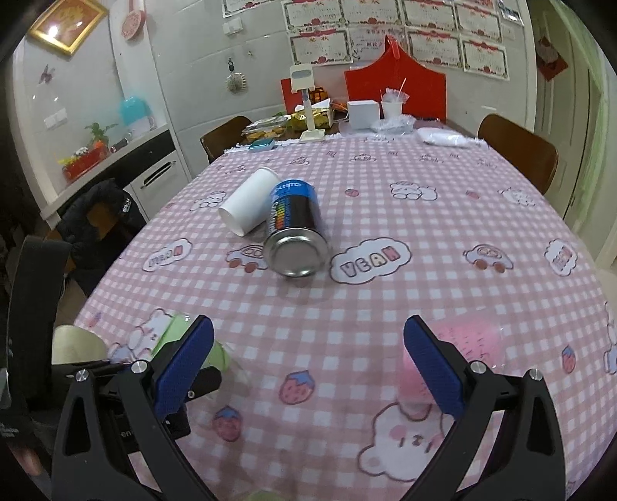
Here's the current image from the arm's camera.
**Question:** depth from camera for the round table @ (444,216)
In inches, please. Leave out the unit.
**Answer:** 11.5

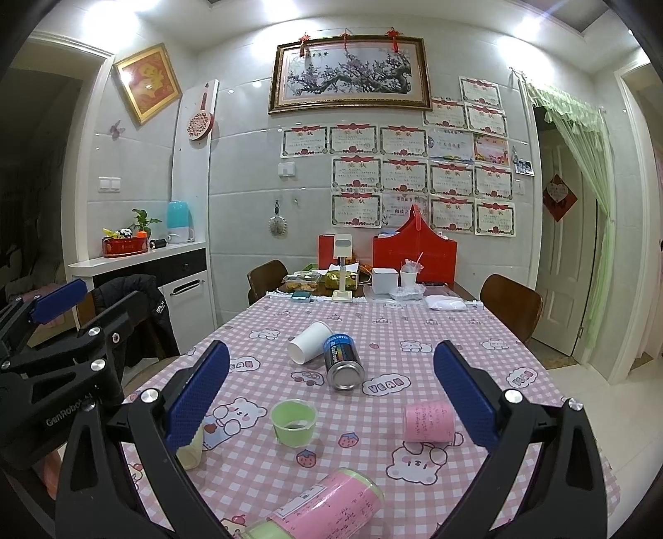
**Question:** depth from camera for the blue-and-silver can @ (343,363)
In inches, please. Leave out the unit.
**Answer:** 16.0

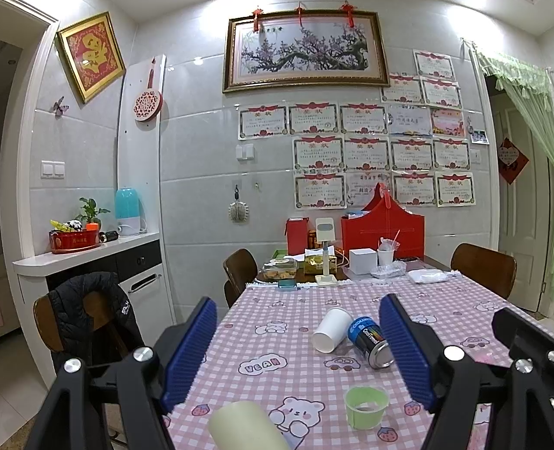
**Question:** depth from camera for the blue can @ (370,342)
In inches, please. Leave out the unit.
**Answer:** 16.6

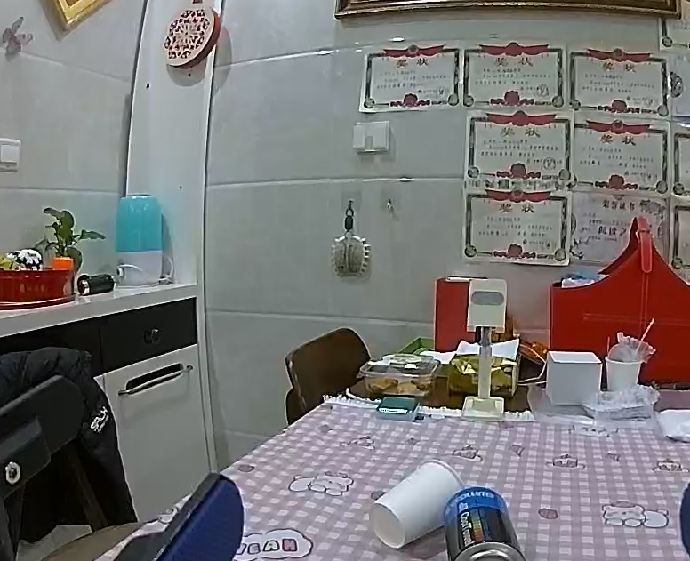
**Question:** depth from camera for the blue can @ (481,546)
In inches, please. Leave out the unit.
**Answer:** 15.5

